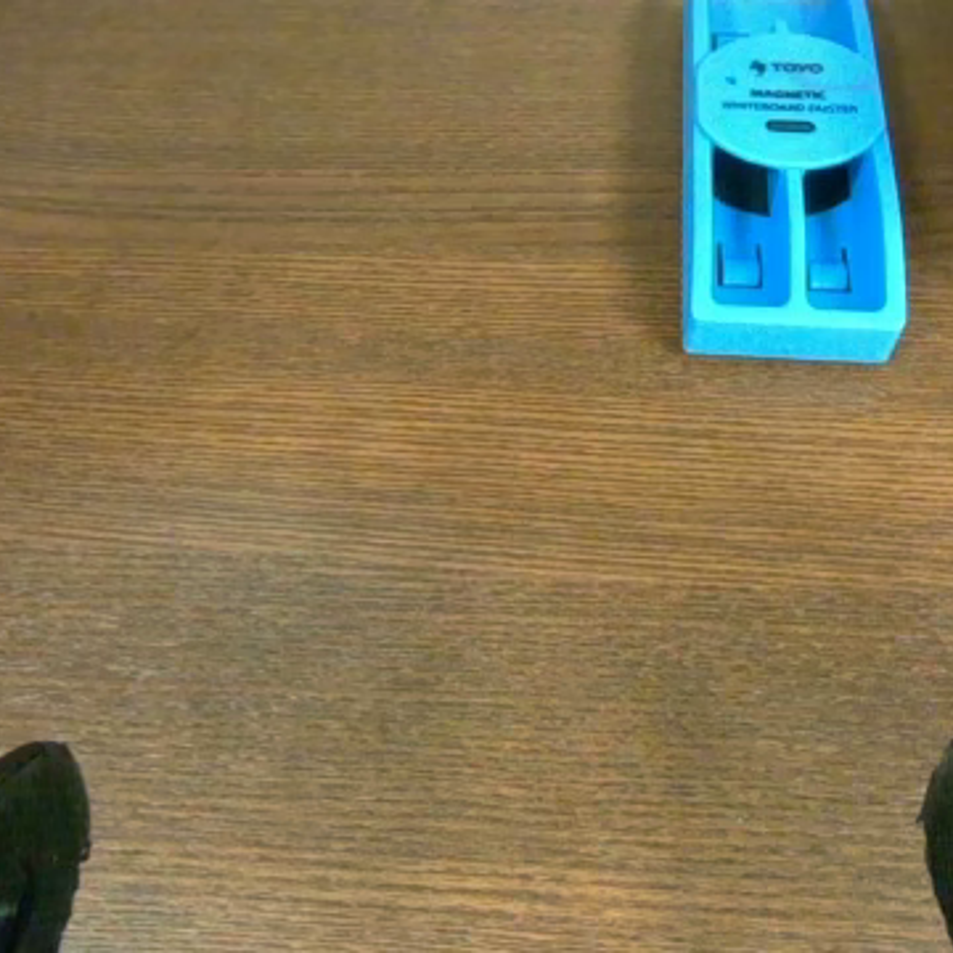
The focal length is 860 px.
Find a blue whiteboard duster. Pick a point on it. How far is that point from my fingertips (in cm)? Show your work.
Where the fingertips would meet: pixel (507, 783), depth ≈ 9.5 cm
Blue whiteboard duster: pixel (792, 202), depth ≈ 22.2 cm
Forward = object depth - fingertip depth = 22.2 - 9.5 = 12.7 cm
Right of the fingertips ≈ 7.2 cm
Down from the fingertips ≈ -10.5 cm
Total distance = √(forward² + right² + down²) = √(12.7² + 7.2² + (-10.5)²) = 18.0 cm
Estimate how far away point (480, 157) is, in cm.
27.0
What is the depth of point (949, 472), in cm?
20.9
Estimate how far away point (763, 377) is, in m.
0.225
